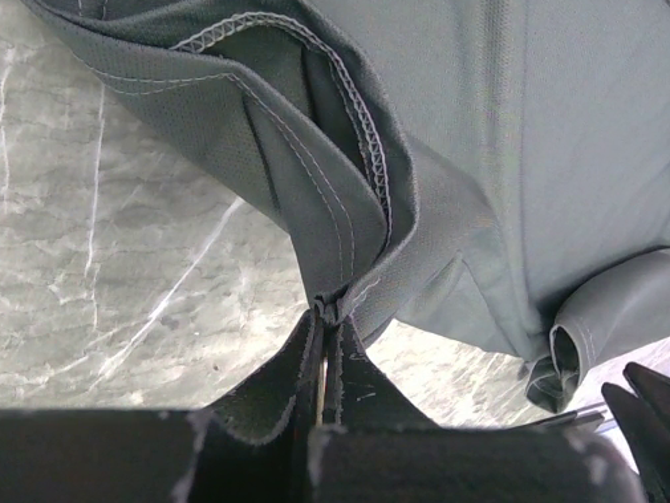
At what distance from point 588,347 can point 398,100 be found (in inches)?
9.07

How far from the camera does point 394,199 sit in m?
0.156

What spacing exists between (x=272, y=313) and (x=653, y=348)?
57.6cm

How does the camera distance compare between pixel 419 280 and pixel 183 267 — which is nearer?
pixel 183 267

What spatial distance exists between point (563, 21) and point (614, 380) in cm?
49.1

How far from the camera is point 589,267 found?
0.368 meters

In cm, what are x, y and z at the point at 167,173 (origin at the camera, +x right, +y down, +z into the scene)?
(-5.3, -2.5, 16.6)

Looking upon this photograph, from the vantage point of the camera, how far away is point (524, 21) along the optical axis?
0.200 m

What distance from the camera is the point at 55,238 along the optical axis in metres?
0.159

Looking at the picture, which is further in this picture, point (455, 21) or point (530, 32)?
point (530, 32)

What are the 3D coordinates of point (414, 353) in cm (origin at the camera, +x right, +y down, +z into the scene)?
(4.9, 6.2, 31.4)

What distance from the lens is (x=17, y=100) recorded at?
13.4 centimetres

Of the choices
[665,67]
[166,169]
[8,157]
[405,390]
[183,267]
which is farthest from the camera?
[405,390]

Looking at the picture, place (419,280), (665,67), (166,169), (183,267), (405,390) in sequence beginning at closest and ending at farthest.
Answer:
1. (166,169)
2. (183,267)
3. (419,280)
4. (665,67)
5. (405,390)

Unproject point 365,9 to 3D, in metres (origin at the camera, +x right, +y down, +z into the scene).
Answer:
(0.010, -0.076, 0.165)

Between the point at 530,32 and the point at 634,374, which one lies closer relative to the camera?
the point at 530,32

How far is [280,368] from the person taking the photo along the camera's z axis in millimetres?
100

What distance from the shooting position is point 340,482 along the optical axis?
0.031 m

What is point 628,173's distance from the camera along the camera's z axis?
0.316 m

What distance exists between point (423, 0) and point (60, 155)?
0.123 m

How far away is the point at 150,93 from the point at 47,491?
125mm

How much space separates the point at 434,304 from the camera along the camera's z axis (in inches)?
11.36

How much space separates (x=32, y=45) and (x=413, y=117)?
127mm
